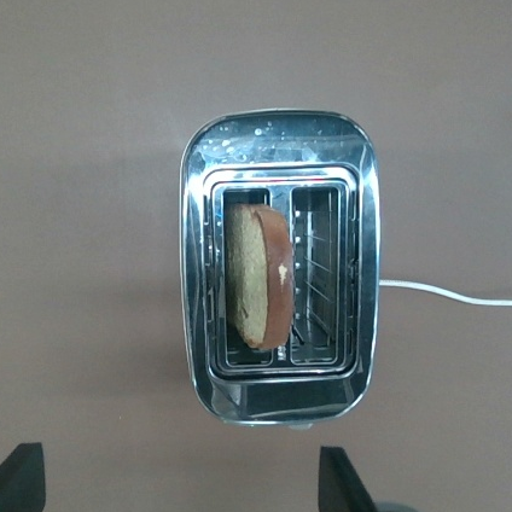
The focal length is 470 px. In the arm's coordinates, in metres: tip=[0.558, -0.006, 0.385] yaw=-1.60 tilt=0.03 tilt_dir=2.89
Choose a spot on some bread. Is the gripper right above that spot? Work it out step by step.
Bread: pixel (259, 248)
Spot straight below the gripper: (203, 326)
Error right in the picture ~ 0.040 m
Error up in the picture ~ 0.063 m
Picture right, in the arm's axes = (cos(yaw), sin(yaw)) = (cos(-1.60), sin(-1.60)) = (-0.029, -1.000)
Picture up, in the arm's axes = (-sin(yaw), cos(yaw)) = (1.000, -0.029)
Move = error right * picture right + error up * picture up = 0.040 * (-0.029, -1.000) + 0.063 * (1.000, -0.029) = (0.062, -0.042) m
New position = tip + move = (0.558, -0.006) + (0.062, -0.042) = (0.620, -0.048) m
Length of the move = sqrt(0.062**2 + (-0.042)**2) = 0.075 m
Lined up (within 0.02 m)? 0.075 >= 0.02, so no
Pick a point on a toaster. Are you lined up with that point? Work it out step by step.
Toaster: pixel (304, 163)
Spot straight below the gripper: (203, 326)
Error right in the picture ~ 0.077 m
Error up in the picture ~ 0.122 m
Picture right, in the arm's axes = (cos(yaw), sin(yaw)) = (cos(-1.60), sin(-1.60)) = (-0.029, -1.000)
Picture up, in the arm's axes = (-sin(yaw), cos(yaw)) = (1.000, -0.029)
Move = error right * picture right + error up * picture up = 0.077 * (-0.029, -1.000) + 0.122 * (1.000, -0.029) = (0.120, -0.081) m
New position = tip + move = (0.558, -0.006) + (0.120, -0.081) = (0.678, -0.087) m
Length of the move = sqrt(0.120**2 + (-0.081)**2) = 0.145 m
Lined up (within 0.02 m)? 0.145 >= 0.02, so no
